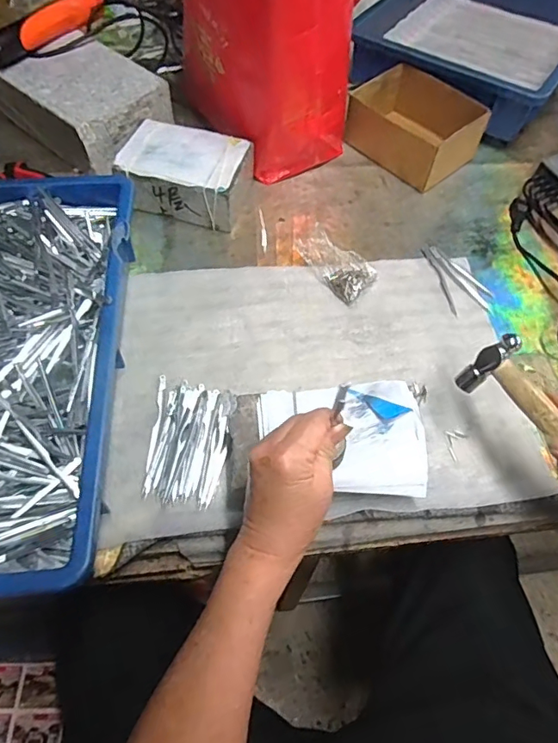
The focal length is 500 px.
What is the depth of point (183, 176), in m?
0.597
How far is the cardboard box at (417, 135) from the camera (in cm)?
67.2
